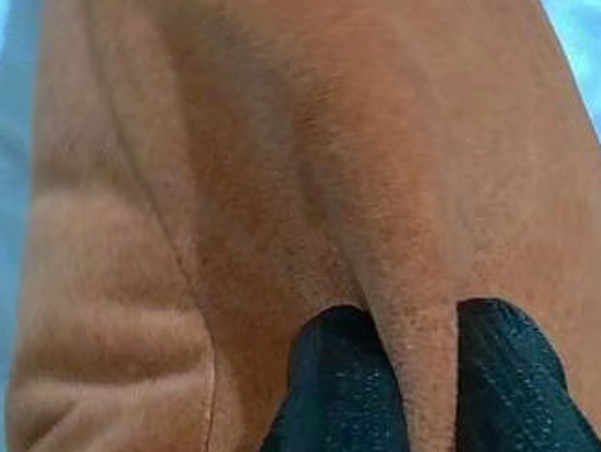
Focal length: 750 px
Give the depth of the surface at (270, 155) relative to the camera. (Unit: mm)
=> 109 millimetres
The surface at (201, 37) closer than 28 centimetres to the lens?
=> yep
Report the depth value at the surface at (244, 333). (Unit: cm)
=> 10.7 centimetres
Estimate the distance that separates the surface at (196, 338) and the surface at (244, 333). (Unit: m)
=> 0.009 metres
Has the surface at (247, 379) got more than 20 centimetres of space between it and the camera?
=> nope
